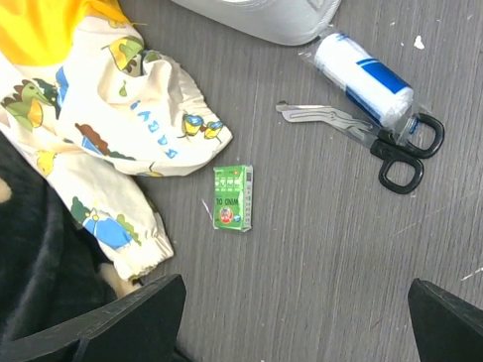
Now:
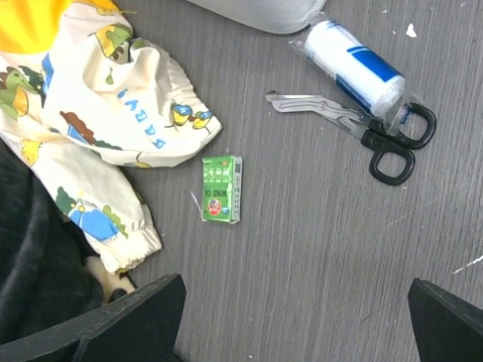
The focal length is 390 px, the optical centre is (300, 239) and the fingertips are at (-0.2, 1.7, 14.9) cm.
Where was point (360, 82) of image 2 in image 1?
[369, 94]
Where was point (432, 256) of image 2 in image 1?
[441, 263]
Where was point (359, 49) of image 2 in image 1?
[368, 61]
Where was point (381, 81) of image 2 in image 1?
[390, 93]
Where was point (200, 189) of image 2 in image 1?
[212, 198]
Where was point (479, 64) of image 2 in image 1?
out of view
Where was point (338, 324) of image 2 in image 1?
[349, 329]
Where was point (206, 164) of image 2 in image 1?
[218, 173]
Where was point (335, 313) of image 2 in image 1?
[346, 319]
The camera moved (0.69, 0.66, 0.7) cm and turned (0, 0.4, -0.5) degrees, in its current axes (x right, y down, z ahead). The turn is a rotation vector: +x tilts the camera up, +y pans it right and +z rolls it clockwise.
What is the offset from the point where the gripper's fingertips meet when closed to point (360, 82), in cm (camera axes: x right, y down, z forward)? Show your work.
In image 1: (369, 94)
Lens distortion: small
Without the rotation = (369, 94) rotated by (0, -0.4, 0.5) degrees = (367, 95)
Disparity in y = 95 - 82 = 13 px
Pixels from centre = 95 - 239 = -144 px
Depth = (focal length * move down - pixels from centre * move ahead) / disparity = (390 * 0.66 - (-144) * 0.7) / 13 = (257.4 - (-100.8)) / 13 = 358.2 / 13 = 27.6 cm
Right of the camera = (x - centre x) * depth / focal length = (360 - 300) * 27.6 / 390 = 4.2 cm
Down from the camera = (y - centre y) * depth / focal length = (82 - 239) * 27.6 / 390 = -11.1 cm
From the fingertips = (right, down, depth) - fingertips = (4.2, -11.1, 27.6) - (-0.2, 1.7, 14.9) = (4.4, -12.8, 12.7) cm
Is that point where the fingertips would close? no
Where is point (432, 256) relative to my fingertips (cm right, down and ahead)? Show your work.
In image 1: (441, 263)
Lens distortion: small
Without the rotation = (441, 263) rotated by (0, -0.4, 0.5) degrees = (438, 264)
Disparity in y = 264 - 256 = 8 px, too small to triangulate
Depth: about 29.3 cm
Right of the camera = (x - centre x) * depth / focal length = (432 - 300) * 29.3 / 390 = 9.9 cm
Down from the camera = (y - centre y) * depth / focal length = (256 - 239) * 29.3 / 390 = 1.3 cm
From the fingertips = (right, down, depth) - fingertips = (9.9, 1.3, 29.3) - (-0.2, 1.7, 14.9) = (10.1, -0.4, 14.4) cm
Is that point where the fingertips would close? no
